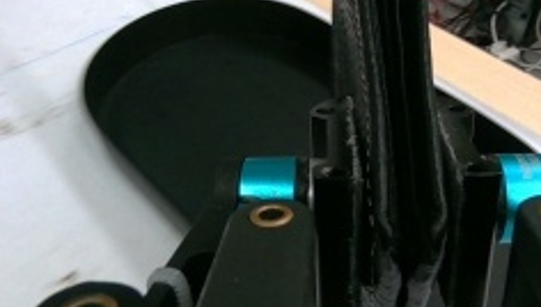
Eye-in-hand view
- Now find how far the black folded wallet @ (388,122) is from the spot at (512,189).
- 25 mm
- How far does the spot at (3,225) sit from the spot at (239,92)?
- 147 mm
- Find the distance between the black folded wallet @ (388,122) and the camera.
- 84 mm
